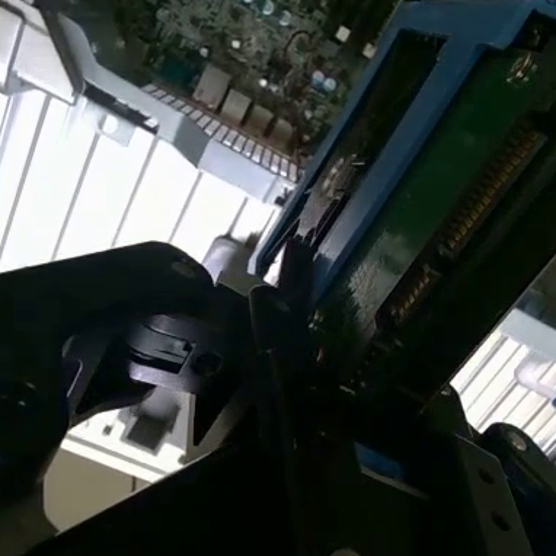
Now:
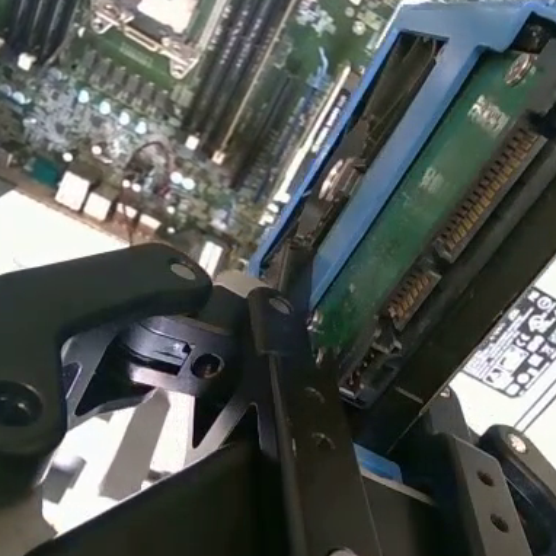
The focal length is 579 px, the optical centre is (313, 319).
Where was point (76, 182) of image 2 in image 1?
[216, 77]
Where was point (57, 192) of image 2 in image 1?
[195, 89]
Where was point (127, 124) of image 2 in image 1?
[270, 15]
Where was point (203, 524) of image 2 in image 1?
on the gripper
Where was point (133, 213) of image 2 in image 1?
[269, 117]
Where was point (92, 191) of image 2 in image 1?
[231, 88]
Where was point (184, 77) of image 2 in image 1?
out of view
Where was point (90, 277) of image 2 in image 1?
on the gripper
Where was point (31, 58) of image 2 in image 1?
out of view
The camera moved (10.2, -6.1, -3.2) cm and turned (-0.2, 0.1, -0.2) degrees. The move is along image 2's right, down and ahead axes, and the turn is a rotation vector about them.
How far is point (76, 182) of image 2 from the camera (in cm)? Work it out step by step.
Same point in image 1: (216, 77)
Lens distortion: small
With the camera's turn undone = (216, 77) rotated by (0.2, -0.1, 0.2) degrees = (216, 74)
Disparity in x = 216 − 76 = 140 px
Pixels from centre = 216 − 313 = -97 px
Depth = (focal length × move right − pixels from centre × move ahead) / disparity = (579 × 10.2 − (-97) × (-3.2)) / 140 = (5905.8 − 310.4) / 140 = 5595.4 / 140 = 40.0 cm
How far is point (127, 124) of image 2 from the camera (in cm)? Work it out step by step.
Same point in image 1: (270, 15)
Lens distortion: small
With the camera's turn undone = (270, 15) rotated by (0.2, -0.1, 0.2) degrees = (270, 12)
Disparity in x = 270 − 127 = 143 px
Pixels from centre = 270 − 313 = -43 px
Depth = (focal length × move right − pixels from centre × move ahead) / disparity = (579 × 10.2 − (-43) × (-3.2)) / 143 = (5905.8 − 137.6) / 143 = 5768.2 / 143 = 40.3 cm
